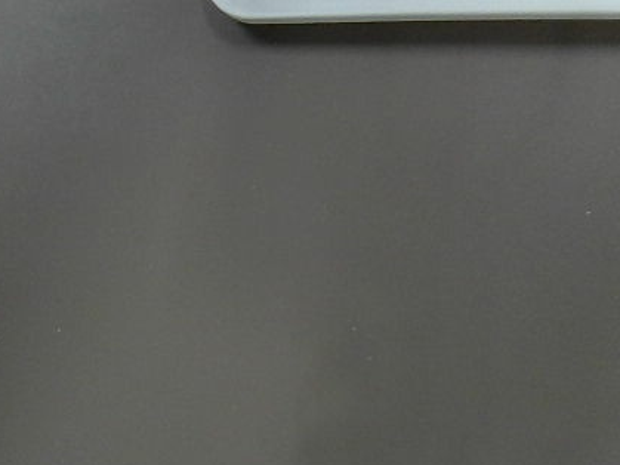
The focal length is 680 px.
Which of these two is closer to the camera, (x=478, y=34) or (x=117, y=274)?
(x=478, y=34)

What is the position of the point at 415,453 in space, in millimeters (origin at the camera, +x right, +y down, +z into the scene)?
(48, 100, 306)

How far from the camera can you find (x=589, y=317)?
0.299 metres

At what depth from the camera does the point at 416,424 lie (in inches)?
12.16

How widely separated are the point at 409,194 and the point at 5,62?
0.887ft

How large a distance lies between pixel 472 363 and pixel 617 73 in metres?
0.147

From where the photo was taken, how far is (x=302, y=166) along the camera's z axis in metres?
0.353

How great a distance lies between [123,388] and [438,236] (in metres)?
0.181

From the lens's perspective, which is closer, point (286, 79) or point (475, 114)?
point (475, 114)

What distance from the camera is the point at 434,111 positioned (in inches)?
13.38

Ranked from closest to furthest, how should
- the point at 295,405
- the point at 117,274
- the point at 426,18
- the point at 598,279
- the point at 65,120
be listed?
the point at 598,279, the point at 295,405, the point at 426,18, the point at 117,274, the point at 65,120

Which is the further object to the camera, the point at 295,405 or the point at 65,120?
the point at 65,120

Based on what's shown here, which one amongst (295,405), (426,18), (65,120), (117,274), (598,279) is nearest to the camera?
(598,279)

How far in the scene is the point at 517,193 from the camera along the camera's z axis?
1.048 feet

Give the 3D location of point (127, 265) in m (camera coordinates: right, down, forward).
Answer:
(-0.099, 0.018, 0.371)

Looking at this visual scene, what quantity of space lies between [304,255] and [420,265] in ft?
0.191

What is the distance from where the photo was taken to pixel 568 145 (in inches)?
12.51

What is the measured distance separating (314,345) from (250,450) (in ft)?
0.197

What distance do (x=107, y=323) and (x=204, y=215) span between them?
0.261 ft

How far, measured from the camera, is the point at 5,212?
1.322ft

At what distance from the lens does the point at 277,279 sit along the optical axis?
34.4cm

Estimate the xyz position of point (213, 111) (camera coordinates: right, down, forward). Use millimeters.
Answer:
(-53, -66, 376)

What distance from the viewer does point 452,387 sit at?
1.012ft
